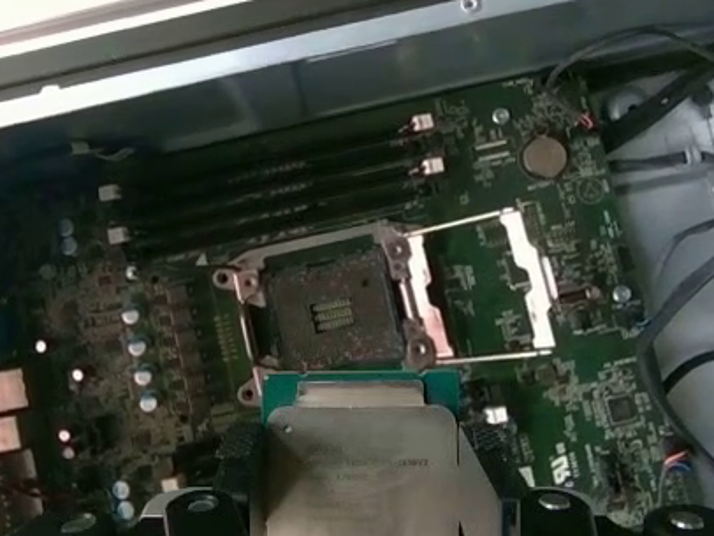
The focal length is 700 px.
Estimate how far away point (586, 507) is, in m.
0.112
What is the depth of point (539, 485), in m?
0.320
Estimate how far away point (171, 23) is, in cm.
18.7
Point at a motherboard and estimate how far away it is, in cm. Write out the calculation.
Location: (438, 231)
Edges: (27, 385), (637, 292)
Size in the image = √((637 - 27)² + (385 - 292)²) = 617 px
True size ≈ 28.2 cm
Distance = focal length · true size / size in the image = 700 · 28.2 / 617 = 32.0 cm
